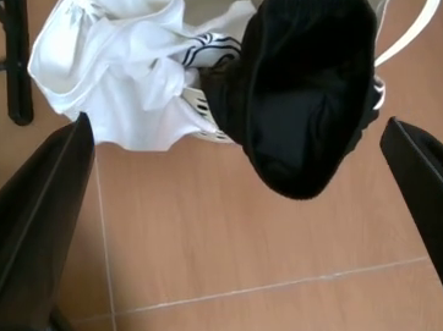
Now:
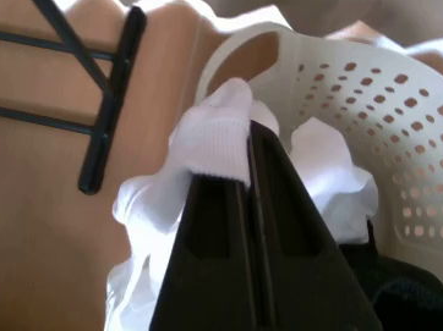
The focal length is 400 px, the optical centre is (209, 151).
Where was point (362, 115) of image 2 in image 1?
out of view
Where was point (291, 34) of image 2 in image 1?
out of view
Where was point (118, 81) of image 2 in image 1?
[14, 13]
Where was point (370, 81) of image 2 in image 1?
out of view
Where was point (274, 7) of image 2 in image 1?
out of view
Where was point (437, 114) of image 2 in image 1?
out of view
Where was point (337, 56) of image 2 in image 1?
out of view
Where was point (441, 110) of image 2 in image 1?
out of view
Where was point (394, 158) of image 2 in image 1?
out of view
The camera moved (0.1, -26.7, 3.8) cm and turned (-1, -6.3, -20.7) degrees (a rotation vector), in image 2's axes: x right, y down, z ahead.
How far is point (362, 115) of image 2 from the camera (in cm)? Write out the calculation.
In image 1: out of view, so can't triangulate
Depth: about 65.5 cm
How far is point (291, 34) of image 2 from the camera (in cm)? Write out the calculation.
In image 1: out of view, so can't triangulate
Depth: about 45.5 cm
